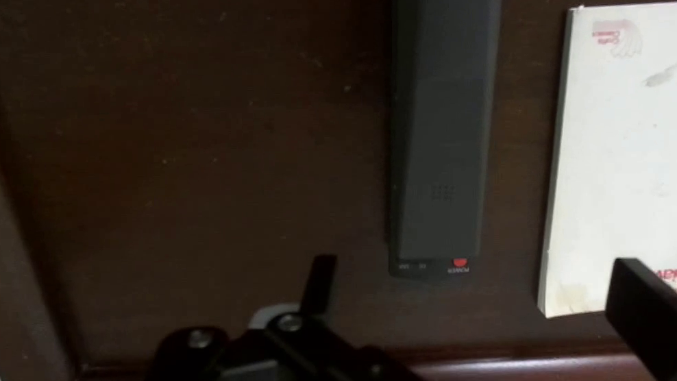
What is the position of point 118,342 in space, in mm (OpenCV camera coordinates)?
(-147, 103, 345)

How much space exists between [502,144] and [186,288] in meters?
0.215

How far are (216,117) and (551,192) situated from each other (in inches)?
7.72

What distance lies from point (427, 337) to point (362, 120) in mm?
160

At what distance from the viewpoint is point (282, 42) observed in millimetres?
265

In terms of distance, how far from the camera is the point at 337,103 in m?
0.277

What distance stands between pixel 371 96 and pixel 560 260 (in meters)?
0.156

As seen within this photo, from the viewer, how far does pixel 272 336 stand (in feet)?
0.366

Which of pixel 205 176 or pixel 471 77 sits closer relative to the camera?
pixel 471 77

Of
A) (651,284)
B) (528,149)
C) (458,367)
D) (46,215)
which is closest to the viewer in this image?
(651,284)

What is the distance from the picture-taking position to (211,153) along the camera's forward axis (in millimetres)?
290

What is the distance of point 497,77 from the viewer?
0.268m

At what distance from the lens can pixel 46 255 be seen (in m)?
0.317

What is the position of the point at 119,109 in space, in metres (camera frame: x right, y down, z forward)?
(-0.116, -0.043, 0.281)

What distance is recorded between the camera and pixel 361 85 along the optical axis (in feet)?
0.894

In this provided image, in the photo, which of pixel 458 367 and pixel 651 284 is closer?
pixel 651 284

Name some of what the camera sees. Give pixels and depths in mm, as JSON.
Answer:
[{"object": "black remote", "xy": [445, 123], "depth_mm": 251}]

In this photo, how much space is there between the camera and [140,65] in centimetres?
27.1
